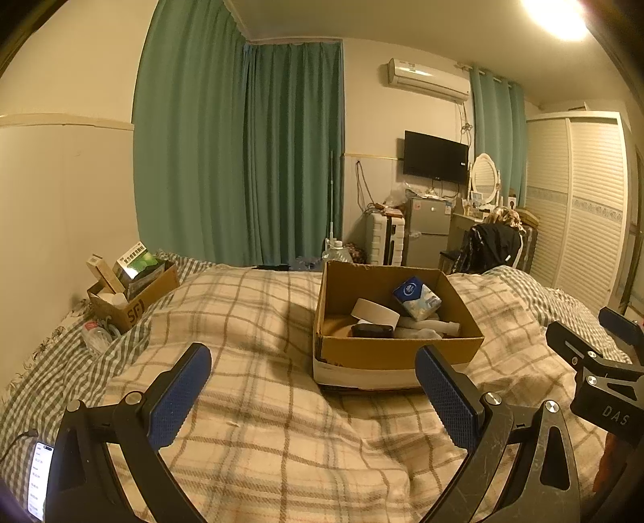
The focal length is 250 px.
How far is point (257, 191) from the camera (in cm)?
218.8
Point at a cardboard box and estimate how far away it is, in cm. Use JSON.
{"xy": [383, 360], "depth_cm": 25.8}
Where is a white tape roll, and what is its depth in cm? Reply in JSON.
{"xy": [367, 311], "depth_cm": 36.2}
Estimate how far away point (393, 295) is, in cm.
40.8
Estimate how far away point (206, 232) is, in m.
1.450
